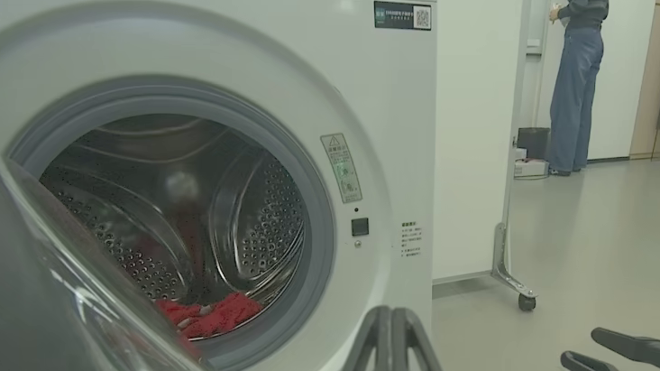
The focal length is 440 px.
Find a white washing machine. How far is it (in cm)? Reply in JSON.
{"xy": [188, 63], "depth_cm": 38.7}
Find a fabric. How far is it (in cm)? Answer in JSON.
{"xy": [573, 95], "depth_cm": 276.6}
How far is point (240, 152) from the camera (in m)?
0.707
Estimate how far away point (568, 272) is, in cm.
151.0
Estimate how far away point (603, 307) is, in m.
1.273
